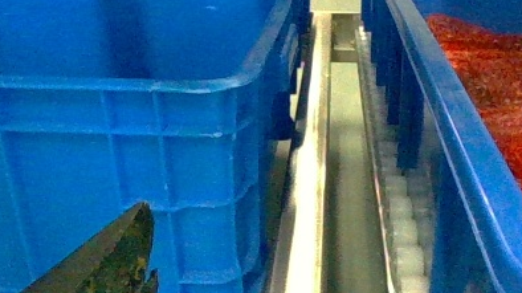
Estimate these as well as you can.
1. What's the straight-line gap from fingertip to the box @ x=88, y=129 (cm)? No need to be exact.
24 centimeters.
